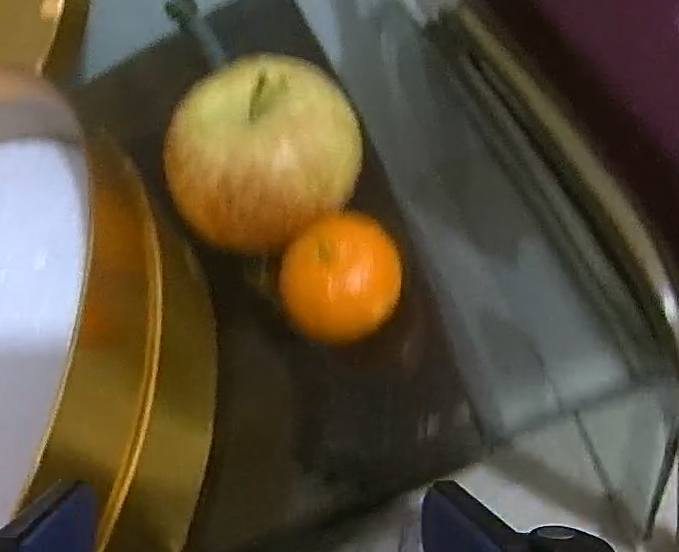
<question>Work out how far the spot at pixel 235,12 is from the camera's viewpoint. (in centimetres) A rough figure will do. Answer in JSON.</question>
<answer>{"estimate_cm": 50}</answer>
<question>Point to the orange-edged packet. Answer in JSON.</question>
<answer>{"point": null}</answer>
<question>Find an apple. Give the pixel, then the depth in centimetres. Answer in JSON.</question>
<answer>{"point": [262, 151], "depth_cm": 28}</answer>
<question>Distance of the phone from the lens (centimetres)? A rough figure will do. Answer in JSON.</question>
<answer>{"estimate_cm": null}</answer>
